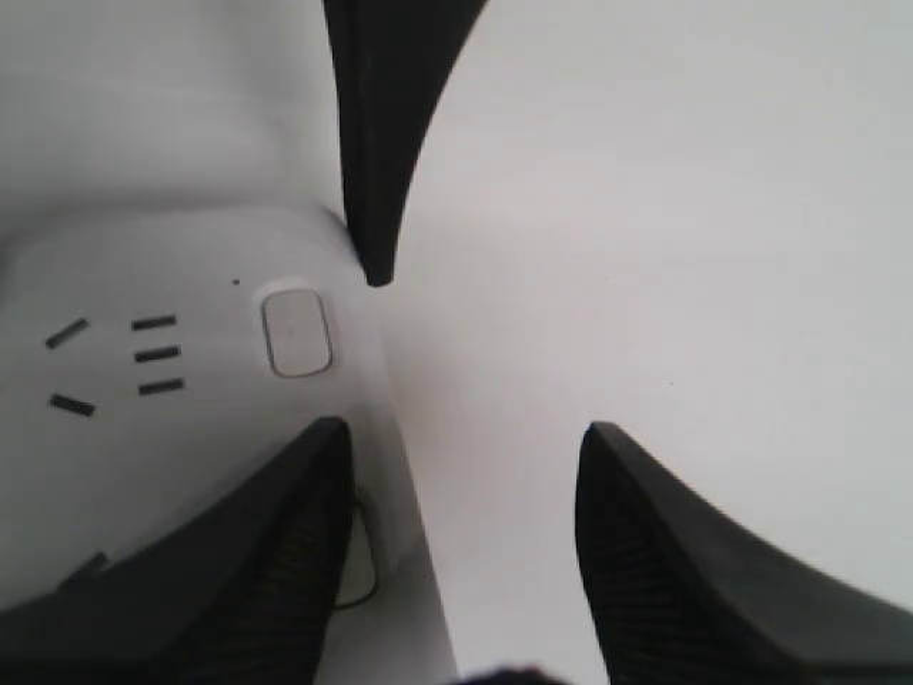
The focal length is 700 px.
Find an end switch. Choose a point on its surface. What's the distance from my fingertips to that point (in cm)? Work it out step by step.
Where the fingertips would meet: pixel (464, 511), depth ~ 12.0 cm
End switch: pixel (296, 331), depth ~ 12.9 cm
Ahead = object depth - fingertip depth = 12.9 - 12.0 = 0.9 cm
Right of the fingertips ~ -3.1 cm
Down from the fingertips ~ -3.0 cm
Distance = sqrt(ahead**2 + right**2 + down**2) = sqrt(0.9**2 + (-3.1)**2 + (-3.0)**2) = 4.4 cm
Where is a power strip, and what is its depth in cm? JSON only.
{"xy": [171, 271], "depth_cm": 12.7}
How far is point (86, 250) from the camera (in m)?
0.125
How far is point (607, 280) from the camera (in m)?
0.182
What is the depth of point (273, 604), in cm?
8.0
